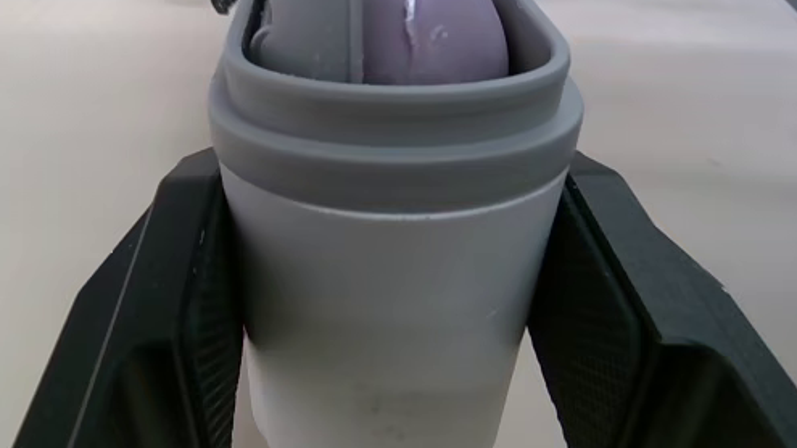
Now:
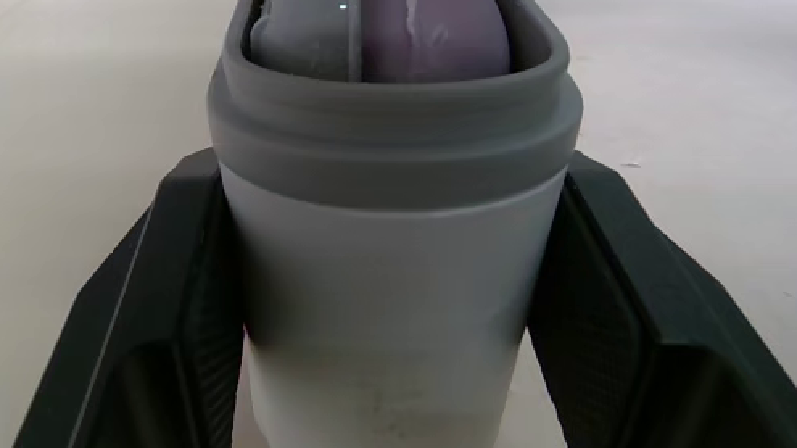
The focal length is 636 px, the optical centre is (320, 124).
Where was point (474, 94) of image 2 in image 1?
on the gripper
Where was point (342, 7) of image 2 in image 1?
moved
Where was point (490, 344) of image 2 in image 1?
on the gripper
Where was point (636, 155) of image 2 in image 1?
hidden
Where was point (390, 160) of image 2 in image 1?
moved
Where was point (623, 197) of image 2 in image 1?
on the gripper
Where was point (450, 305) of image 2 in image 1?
on the gripper
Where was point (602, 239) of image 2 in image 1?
on the gripper
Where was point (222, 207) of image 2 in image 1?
on the gripper
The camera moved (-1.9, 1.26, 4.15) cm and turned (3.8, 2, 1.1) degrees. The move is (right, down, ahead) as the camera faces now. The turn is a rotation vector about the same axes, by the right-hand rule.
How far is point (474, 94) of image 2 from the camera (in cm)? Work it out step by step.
Match in image 1: it moves with the camera, so can't triangulate
Depth ≈ 6.0 cm
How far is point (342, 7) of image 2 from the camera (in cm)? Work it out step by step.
Match in image 1: it moved, so can't triangulate
Depth ≈ 6.9 cm
